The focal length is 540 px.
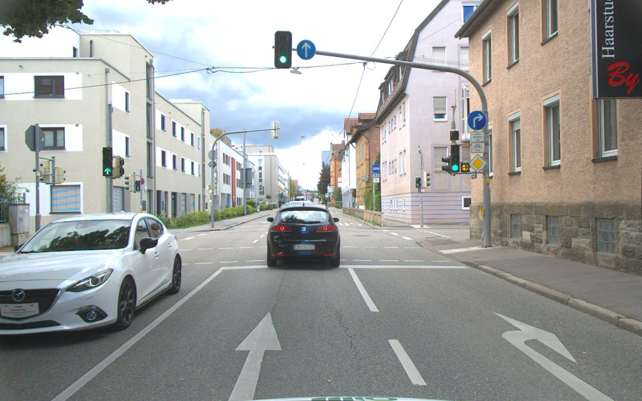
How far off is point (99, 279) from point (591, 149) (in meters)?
9.86

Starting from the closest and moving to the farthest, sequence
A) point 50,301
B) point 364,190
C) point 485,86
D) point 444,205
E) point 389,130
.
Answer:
1. point 50,301
2. point 485,86
3. point 444,205
4. point 389,130
5. point 364,190

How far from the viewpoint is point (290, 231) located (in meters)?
11.9

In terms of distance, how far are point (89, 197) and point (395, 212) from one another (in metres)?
19.7

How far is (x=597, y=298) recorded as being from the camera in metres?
8.00

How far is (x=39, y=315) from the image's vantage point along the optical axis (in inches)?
250

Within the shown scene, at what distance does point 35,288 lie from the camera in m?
6.37

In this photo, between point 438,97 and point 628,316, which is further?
point 438,97

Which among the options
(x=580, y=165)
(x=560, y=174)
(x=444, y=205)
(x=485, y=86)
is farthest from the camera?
(x=444, y=205)

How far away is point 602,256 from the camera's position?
11043mm

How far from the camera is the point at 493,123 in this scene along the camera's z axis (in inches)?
670

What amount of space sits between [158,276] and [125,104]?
30353 millimetres

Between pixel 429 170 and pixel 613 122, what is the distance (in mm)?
20497

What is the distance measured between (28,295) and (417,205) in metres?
27.2

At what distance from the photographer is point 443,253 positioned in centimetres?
1607

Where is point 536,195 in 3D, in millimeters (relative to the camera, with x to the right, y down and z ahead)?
(5551, -44, 14276)

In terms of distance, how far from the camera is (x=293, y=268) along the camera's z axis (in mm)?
12284

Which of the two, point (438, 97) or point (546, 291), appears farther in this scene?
point (438, 97)

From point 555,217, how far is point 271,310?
8568 millimetres

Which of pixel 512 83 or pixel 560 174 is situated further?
pixel 512 83

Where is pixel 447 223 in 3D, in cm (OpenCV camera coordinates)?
(718, 149, 3188)

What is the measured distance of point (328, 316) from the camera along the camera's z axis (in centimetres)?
738

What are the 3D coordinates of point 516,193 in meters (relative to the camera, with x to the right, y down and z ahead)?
(5.51, -0.09, 15.62)
